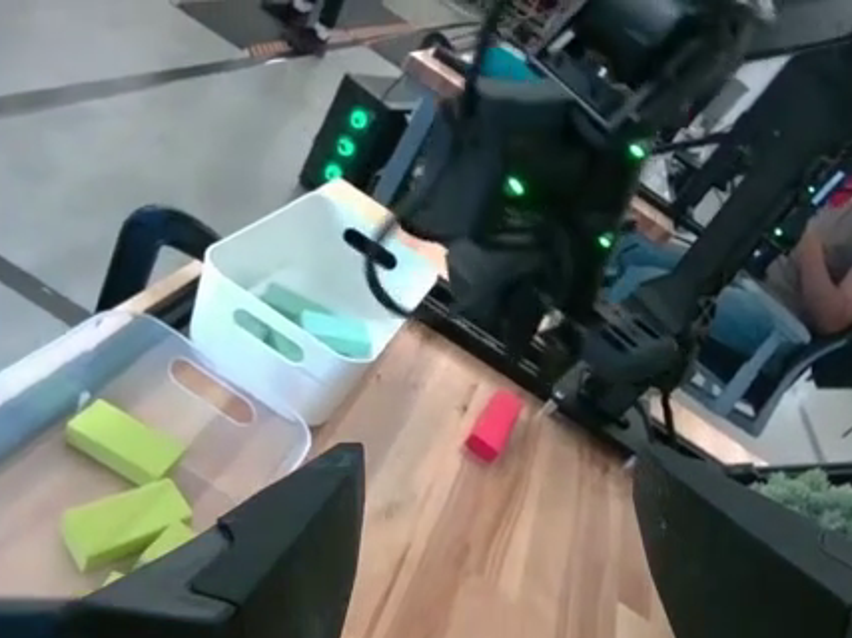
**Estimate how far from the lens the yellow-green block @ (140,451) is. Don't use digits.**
Thirty-eight centimetres.

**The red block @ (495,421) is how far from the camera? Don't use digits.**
Fifty-nine centimetres.

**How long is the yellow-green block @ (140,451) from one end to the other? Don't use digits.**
Six centimetres.

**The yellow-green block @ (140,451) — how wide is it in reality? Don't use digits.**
Three centimetres.

